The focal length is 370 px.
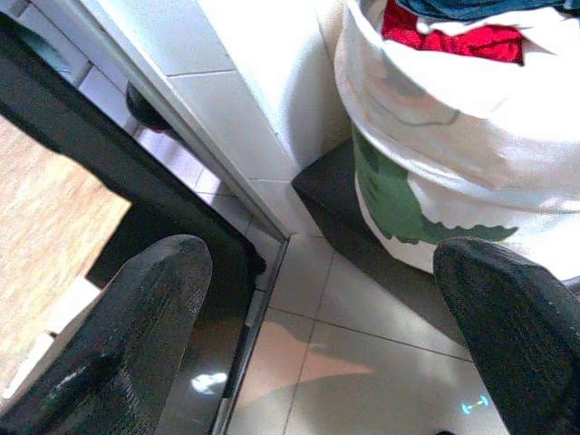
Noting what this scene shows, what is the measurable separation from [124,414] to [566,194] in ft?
1.015

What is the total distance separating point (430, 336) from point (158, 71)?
0.707 meters

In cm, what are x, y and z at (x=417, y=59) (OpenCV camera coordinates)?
(10.8, -14.0, 31.8)

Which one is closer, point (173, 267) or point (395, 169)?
point (173, 267)

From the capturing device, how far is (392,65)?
0.258 metres

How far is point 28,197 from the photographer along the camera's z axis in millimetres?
370

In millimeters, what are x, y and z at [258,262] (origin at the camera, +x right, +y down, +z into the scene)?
(-84, 103, 879)

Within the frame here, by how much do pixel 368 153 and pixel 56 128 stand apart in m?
0.346

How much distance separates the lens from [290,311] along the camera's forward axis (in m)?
0.866

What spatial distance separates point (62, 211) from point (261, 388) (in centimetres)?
61.2

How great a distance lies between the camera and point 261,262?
890mm

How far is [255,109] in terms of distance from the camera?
52.2cm

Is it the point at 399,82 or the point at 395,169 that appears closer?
the point at 399,82

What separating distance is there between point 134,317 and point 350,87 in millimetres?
332

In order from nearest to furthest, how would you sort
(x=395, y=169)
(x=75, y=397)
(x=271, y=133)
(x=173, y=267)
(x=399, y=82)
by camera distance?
(x=75, y=397) → (x=173, y=267) → (x=399, y=82) → (x=395, y=169) → (x=271, y=133)

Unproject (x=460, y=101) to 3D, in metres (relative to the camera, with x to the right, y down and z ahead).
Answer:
(0.106, -0.075, 0.231)

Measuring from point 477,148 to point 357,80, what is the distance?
0.126 metres

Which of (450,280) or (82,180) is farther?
(82,180)

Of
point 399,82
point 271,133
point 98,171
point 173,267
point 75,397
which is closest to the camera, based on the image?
point 75,397

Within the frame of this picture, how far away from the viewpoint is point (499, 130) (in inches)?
8.78

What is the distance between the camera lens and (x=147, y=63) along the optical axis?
47.3 cm

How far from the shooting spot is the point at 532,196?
0.274 metres

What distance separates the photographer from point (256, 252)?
88.1cm
